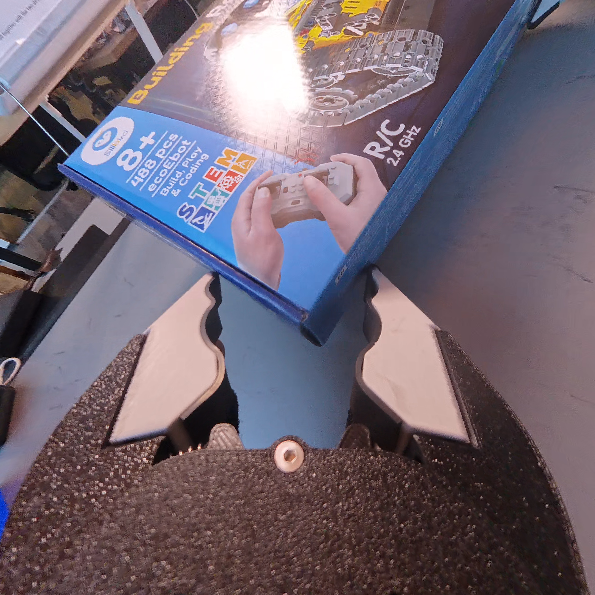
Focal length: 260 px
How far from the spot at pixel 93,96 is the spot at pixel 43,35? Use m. 1.795
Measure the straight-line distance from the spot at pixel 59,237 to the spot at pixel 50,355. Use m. 2.825
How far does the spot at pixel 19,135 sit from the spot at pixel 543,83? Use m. 2.506
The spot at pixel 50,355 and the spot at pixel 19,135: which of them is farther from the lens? spot at pixel 19,135
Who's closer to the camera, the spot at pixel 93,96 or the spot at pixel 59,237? spot at pixel 93,96
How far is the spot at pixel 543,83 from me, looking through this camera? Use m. 0.186
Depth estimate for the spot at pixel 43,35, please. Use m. 0.212
